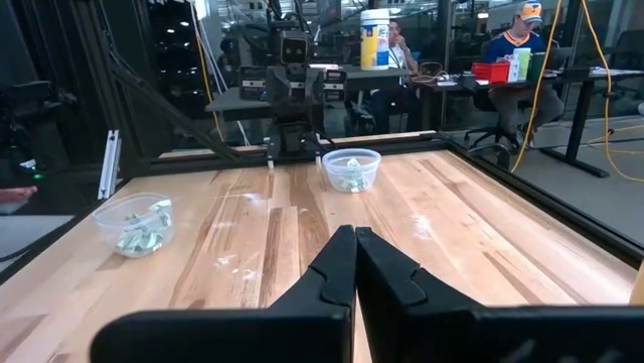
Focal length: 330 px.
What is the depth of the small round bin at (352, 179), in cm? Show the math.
Physical size ≈ 8.7 cm
Edges: (326, 170), (376, 170)
Size in pixels = 376 − 326 = 50 px
Distance = focal length × physical size / size in pixels = 330 × 8.7 / 50 = 57.4 cm
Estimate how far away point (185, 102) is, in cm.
332.1
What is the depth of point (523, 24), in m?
2.545
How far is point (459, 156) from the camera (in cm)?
72.0
